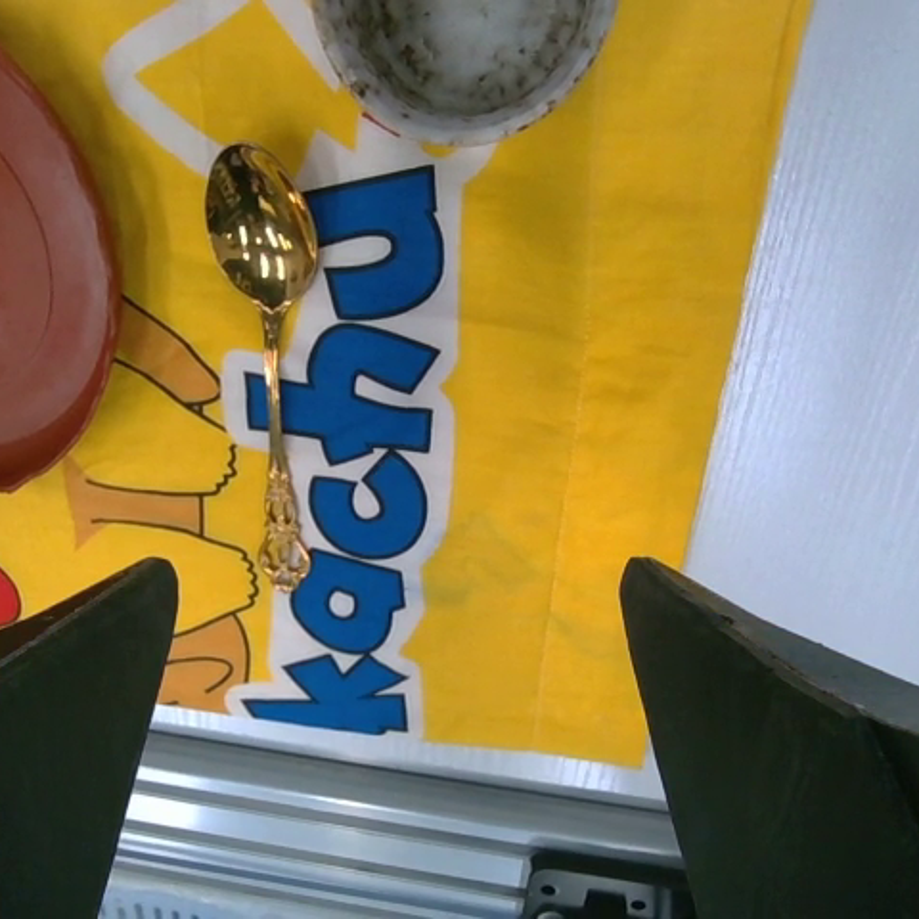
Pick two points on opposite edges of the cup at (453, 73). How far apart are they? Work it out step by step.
Actual size ≈ 6.0 cm
Opposite edges: (336, 73), (584, 73)
Apparent size = 584 - 336 = 248 px
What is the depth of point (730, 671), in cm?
10.0
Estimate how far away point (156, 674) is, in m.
0.138
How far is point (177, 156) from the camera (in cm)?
23.2
